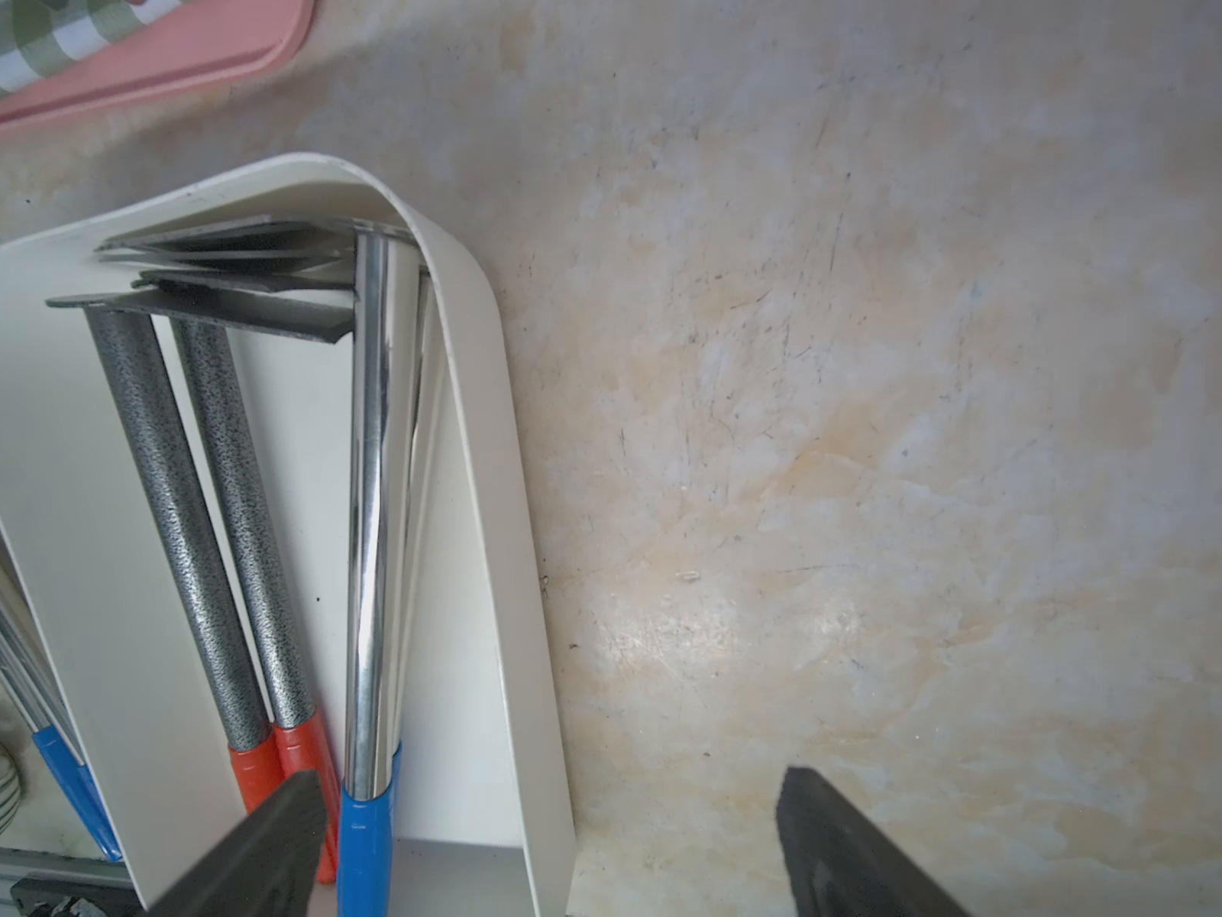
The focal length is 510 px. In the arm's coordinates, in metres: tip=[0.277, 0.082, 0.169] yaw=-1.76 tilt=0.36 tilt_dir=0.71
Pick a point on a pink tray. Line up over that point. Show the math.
Pink tray: pixel (221, 40)
Where the gripper would land: (654, 515)
Offset right in the image ≈ -0.210 m
Offset up in the image ≈ 0.200 m
Image right, in the arm's axes = (cos(yaw), sin(yaw)) = (cos(-1.76), sin(-1.76)) = (-0.188, -0.982)
Image up, in the arm's axes = (-sin(yaw), cos(yaw)) = (0.982, -0.188)
Move = offset right × image right + offset up × image up = -0.210 × (-0.188, -0.982) + 0.200 × (0.982, -0.188) = (0.236, 0.169) m
Goal = tip + move = (0.277, 0.082) + (0.236, 0.169) = (0.513, 0.251) m
Distance to move = √(0.236² + 0.169²) = 0.290 m
Already lined up (within 0.02 m)? 0.290 ≥ 0.02, so no
